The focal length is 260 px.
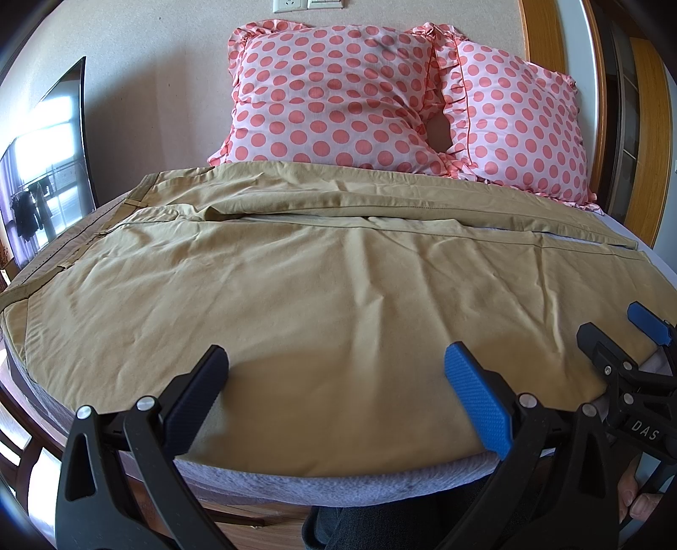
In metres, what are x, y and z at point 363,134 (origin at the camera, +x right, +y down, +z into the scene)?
(0.045, -0.242, 0.394)

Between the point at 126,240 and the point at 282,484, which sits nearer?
the point at 282,484

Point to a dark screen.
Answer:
[47, 178]

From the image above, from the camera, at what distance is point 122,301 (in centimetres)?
13.4

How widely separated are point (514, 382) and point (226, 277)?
7.11 inches

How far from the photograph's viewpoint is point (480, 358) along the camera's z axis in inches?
4.26

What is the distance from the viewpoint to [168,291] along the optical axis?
0.15m

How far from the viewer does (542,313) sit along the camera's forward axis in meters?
0.13

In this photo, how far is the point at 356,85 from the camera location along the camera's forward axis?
395 millimetres

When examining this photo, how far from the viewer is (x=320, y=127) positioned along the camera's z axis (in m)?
0.39

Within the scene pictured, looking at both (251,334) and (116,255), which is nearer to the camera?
(251,334)

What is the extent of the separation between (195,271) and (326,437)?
0.482ft

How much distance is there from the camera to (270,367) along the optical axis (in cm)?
10.8

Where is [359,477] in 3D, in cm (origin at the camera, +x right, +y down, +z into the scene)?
(0.7, 6.8, 6.8)

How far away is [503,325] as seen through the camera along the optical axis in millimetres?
125

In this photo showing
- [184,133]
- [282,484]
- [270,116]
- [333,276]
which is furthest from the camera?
[184,133]

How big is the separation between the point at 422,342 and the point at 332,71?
0.50 meters

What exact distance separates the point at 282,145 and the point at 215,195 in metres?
0.14
